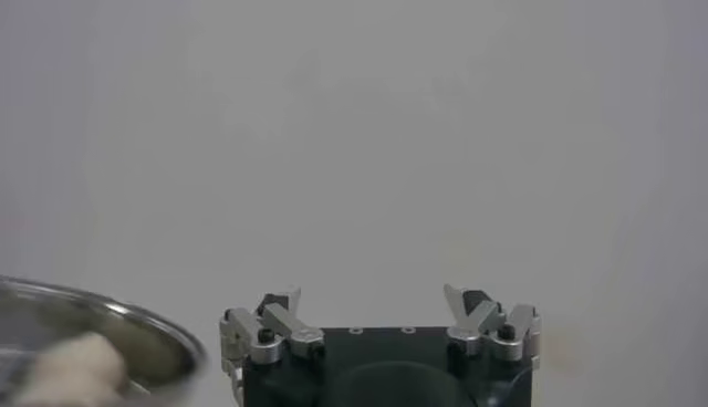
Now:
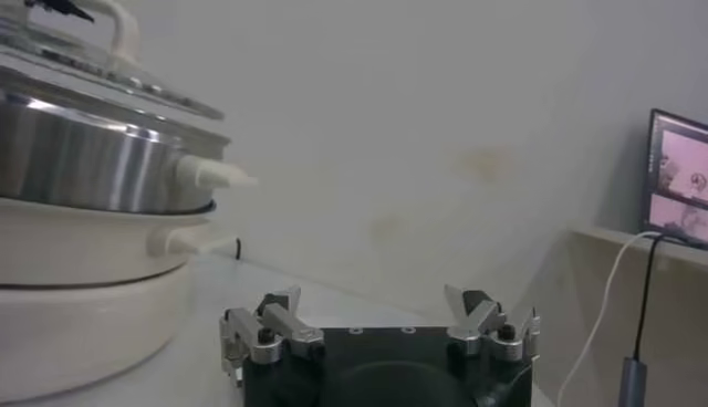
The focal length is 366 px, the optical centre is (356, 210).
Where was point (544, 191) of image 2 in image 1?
[648, 385]
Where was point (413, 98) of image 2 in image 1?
[455, 264]
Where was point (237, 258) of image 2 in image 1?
out of view
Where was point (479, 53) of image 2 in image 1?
[530, 211]
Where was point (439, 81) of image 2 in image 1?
[486, 243]
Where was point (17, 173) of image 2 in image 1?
out of view
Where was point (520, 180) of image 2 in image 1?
[608, 368]
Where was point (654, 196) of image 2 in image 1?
out of view
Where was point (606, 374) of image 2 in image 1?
out of view
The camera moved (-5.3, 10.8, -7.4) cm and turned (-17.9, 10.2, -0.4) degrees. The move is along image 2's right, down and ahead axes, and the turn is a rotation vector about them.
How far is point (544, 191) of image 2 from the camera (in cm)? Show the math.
In image 1: (648, 385)
Lens distortion: small
With the camera's turn undone = (648, 385) rotated by (17.9, -10.2, 0.4) degrees = (534, 250)
Shift in y = 250 - 191 = 59 px
Pixels from centre = 250 - 210 = 40 px
Depth = (focal length × move down - pixels from centre × move ahead) / shift = (366 × 10.8 - 40 × (-7.4)) / 59 = (3952.8 - (-296)) / 59 = 4248.8 / 59 = 72.0 cm
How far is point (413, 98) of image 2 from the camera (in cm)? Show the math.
In image 1: (455, 264)
Lens distortion: small
With the camera's turn undone = (455, 264) rotated by (17.9, -10.2, 0.4) degrees = (387, 149)
Shift in y = 149 - 98 = 51 px
Pixels from centre = 149 - 210 = -61 px
Depth = (focal length × move down - pixels from centre × move ahead) / shift = (366 × 10.8 - (-61) × (-7.4)) / 51 = (3952.8 - 451.4) / 51 = 3501.4 / 51 = 68.7 cm
